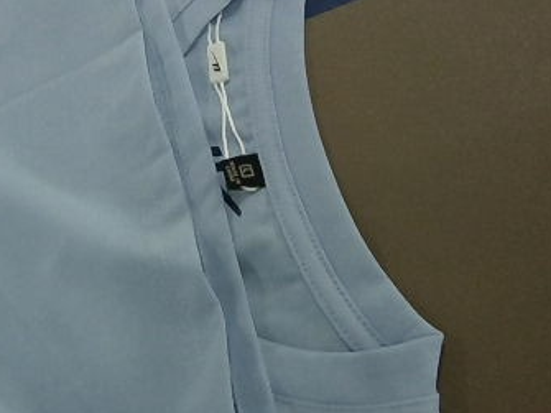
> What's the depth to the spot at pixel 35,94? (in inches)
About 13.5 in.
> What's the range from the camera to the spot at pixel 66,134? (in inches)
Approximately 13.0 in.
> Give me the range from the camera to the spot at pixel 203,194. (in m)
The camera is 0.298 m from the spot at pixel 203,194.
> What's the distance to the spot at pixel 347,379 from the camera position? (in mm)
257 mm, roughly.
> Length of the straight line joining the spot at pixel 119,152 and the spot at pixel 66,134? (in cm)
3.1 cm or so.
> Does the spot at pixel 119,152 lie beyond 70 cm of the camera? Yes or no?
No
